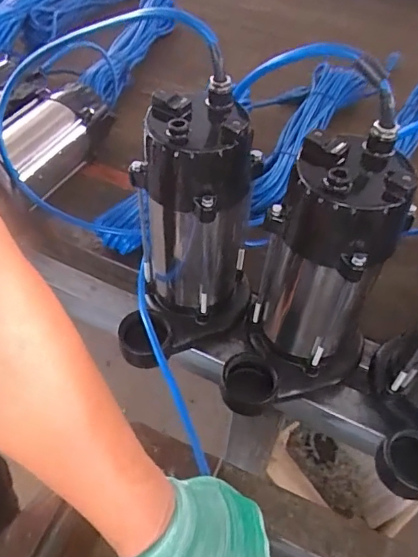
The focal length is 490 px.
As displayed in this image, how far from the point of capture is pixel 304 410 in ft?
1.654

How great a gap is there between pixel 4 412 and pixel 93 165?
1.689ft

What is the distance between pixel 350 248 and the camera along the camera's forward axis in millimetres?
362

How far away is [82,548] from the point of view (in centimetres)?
48.6

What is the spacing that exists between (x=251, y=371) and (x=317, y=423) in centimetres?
9.2

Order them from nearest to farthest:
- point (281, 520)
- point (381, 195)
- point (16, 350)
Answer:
1. point (16, 350)
2. point (381, 195)
3. point (281, 520)

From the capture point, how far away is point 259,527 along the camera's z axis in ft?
1.163

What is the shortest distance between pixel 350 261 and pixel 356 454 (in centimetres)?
95.1

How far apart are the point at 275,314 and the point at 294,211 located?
172 millimetres

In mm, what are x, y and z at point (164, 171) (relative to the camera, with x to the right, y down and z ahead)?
(-37, -86, 394)

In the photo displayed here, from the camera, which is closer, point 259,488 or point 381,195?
point 381,195

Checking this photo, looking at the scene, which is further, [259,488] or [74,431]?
[259,488]

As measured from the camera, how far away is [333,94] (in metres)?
0.757

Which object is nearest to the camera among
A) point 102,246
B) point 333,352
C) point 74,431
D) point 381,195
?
point 74,431

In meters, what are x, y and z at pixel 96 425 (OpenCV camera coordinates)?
(-0.068, 0.089, 0.289)

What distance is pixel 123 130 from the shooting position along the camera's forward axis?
74.7 cm

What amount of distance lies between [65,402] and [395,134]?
0.291 meters

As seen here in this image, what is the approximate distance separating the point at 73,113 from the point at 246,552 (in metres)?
0.556

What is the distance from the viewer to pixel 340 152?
365 mm

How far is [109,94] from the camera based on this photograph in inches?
31.38

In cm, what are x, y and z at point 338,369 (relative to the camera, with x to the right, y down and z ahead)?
(12.8, 9.1, 48.7)

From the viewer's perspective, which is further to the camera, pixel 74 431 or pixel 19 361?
pixel 74 431

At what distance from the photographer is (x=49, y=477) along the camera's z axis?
0.289 meters
